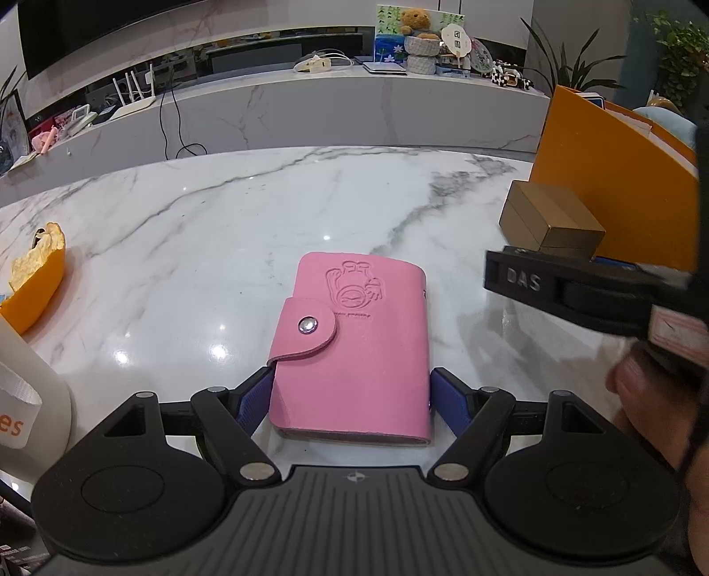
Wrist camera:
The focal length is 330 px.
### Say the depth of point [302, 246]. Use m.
0.224

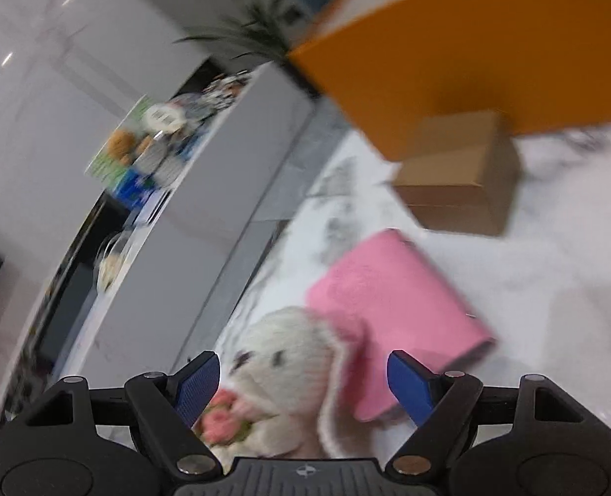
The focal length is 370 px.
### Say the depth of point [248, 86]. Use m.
1.299

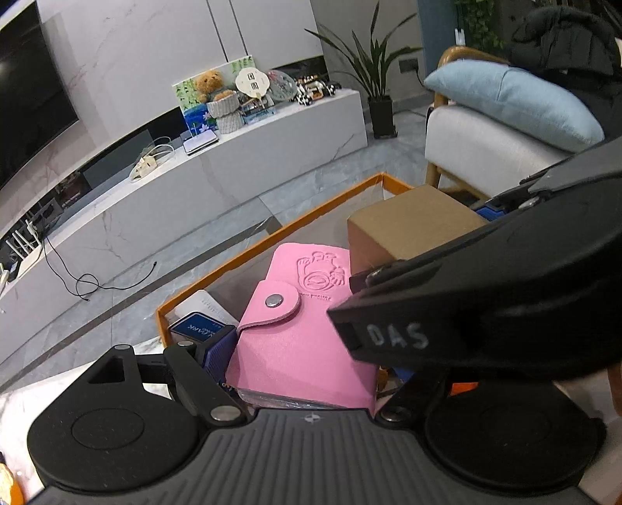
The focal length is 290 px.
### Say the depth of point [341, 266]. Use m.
0.157

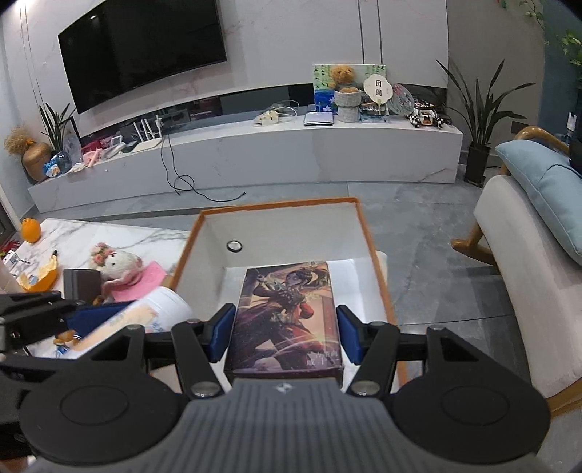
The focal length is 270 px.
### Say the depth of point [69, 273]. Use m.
0.310

